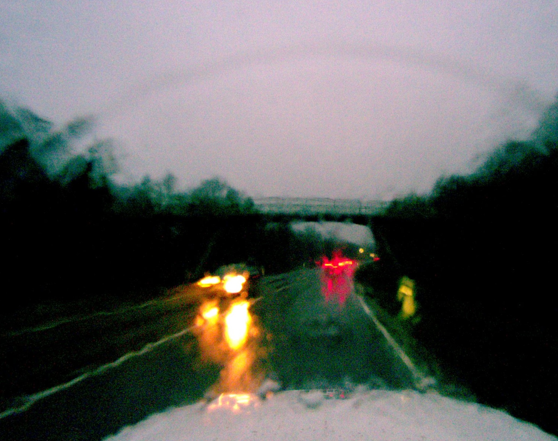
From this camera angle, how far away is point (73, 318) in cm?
1048

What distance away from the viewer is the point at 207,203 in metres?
30.8

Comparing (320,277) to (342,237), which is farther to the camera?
(342,237)

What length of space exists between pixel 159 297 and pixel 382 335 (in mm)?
12441

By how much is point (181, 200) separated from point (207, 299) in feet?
42.1

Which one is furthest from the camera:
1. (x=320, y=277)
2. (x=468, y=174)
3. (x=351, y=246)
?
(x=351, y=246)

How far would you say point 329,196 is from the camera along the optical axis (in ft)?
99.3

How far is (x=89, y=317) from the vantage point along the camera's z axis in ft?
34.2

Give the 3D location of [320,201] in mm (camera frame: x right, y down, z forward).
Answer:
(3716, -1640, 30219)

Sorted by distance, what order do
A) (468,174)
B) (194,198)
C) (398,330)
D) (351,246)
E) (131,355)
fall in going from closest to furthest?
(131,355), (398,330), (468,174), (194,198), (351,246)

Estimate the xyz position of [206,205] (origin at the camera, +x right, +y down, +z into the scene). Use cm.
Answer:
(-605, -119, 3081)

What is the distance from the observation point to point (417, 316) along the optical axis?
332 inches

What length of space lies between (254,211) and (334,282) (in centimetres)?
1110

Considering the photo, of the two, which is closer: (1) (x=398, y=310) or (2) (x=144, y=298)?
(1) (x=398, y=310)

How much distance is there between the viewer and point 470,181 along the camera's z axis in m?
15.4

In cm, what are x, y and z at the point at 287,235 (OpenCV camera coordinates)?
(209, 325, 7684)

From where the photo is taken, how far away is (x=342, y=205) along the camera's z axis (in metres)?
30.5

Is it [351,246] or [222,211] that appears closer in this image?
[222,211]

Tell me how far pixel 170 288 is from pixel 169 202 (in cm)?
1126

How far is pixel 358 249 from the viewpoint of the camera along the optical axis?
46.4 meters

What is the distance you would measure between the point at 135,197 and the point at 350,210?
1717 centimetres

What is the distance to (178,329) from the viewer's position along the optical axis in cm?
762

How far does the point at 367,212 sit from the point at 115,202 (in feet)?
66.0
